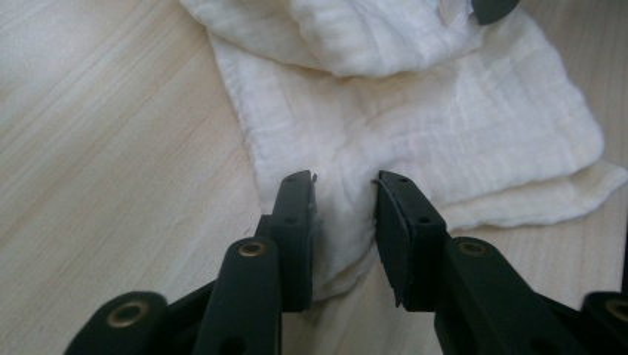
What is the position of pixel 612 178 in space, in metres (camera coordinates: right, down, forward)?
(0.111, 0.000, 0.118)

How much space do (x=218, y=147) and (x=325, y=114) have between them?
44mm

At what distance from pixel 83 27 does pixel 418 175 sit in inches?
6.40

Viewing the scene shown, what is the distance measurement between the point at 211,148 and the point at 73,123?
0.056 m

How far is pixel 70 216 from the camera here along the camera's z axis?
112 mm

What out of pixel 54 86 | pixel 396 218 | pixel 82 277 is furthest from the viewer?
pixel 54 86

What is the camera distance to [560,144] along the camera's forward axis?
117 millimetres

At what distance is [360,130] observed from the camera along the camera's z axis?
115mm

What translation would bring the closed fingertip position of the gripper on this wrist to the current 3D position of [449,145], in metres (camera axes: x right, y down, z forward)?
(0.039, -0.019, 0.002)

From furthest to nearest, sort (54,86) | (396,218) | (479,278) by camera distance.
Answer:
(54,86)
(396,218)
(479,278)

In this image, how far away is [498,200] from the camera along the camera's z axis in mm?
106

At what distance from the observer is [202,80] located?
140mm

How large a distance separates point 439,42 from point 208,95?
0.100 meters

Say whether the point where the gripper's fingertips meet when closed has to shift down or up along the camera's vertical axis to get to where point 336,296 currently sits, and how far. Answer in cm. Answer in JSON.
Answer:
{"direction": "down", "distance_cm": 3.2}

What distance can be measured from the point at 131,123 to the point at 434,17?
13.8cm

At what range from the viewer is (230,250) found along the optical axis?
7.0 centimetres

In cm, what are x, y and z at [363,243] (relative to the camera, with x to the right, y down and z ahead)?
(1.4, 1.9, 9.4)

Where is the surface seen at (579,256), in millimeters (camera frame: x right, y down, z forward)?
(100, 30, 120)

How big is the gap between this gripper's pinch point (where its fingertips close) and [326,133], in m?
0.024

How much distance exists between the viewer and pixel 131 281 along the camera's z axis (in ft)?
0.345

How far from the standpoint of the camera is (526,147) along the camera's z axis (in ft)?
0.380

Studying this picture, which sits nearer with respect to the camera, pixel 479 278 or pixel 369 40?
pixel 479 278

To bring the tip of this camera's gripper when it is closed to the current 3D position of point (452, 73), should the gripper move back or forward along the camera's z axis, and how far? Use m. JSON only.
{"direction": "forward", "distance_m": 0.024}

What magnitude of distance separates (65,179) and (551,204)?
174 millimetres

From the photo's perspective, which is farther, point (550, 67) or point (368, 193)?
point (550, 67)

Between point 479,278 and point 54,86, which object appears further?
point 54,86

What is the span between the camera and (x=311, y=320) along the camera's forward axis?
0.105 meters
